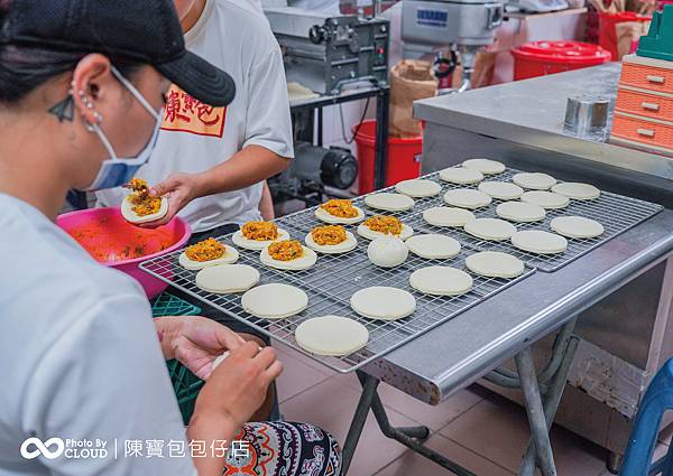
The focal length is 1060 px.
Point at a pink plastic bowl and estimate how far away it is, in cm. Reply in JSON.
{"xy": [125, 242], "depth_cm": 256.5}
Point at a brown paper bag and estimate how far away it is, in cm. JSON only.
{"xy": [407, 93], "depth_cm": 411.5}
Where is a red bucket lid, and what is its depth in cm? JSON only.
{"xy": [563, 52], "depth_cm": 464.9}
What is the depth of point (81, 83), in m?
1.78
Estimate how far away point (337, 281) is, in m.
2.28
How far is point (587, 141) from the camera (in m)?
2.63
